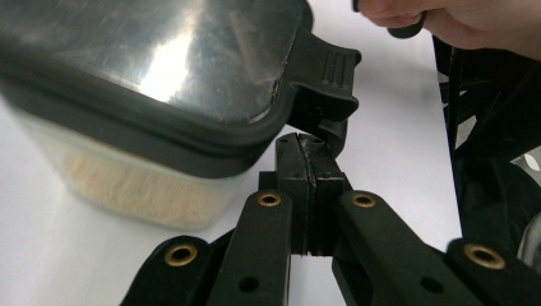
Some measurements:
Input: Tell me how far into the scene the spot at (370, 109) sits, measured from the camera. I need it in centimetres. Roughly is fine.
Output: 22
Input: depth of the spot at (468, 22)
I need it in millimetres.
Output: 151
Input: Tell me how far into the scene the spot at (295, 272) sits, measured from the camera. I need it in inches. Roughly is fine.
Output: 5
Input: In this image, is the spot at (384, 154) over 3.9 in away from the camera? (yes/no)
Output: yes
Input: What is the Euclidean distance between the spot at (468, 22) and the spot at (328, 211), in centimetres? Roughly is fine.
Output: 14
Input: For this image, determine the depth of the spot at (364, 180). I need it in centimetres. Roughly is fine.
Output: 18
